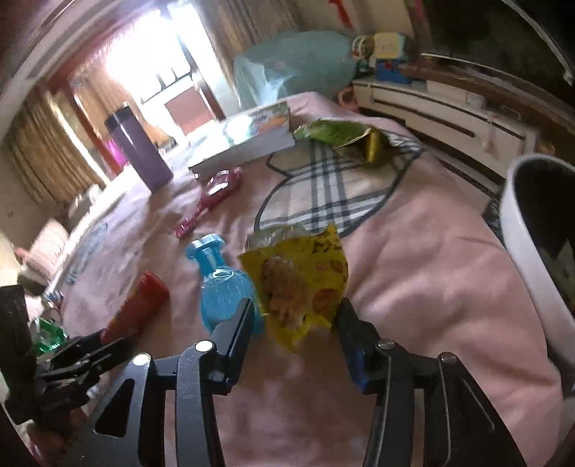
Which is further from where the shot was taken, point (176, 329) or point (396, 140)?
point (396, 140)

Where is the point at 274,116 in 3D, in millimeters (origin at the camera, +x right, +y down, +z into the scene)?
(-29, -212, 316)

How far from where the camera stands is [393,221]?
0.482 feet

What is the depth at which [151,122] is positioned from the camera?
2.532 m

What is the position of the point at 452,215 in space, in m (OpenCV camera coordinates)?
(0.112, -0.021, 0.124)

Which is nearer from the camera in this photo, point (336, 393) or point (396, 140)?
point (336, 393)

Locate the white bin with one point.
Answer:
(531, 258)

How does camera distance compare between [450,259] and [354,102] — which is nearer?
[450,259]

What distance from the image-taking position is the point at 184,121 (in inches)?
107.79

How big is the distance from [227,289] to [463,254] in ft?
0.504

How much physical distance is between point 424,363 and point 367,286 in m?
0.065

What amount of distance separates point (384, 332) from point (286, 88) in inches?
58.01

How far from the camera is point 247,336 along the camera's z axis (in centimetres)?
9.3

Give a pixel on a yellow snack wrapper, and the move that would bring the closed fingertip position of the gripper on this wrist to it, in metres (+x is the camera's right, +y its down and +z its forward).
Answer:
(298, 283), offset (0.002, -0.019, -0.029)

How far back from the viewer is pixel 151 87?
7.273ft

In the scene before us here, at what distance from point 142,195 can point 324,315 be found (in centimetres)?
48.7

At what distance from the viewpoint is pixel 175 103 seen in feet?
8.178

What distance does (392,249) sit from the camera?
0.134 metres

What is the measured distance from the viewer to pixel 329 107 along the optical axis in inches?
13.94
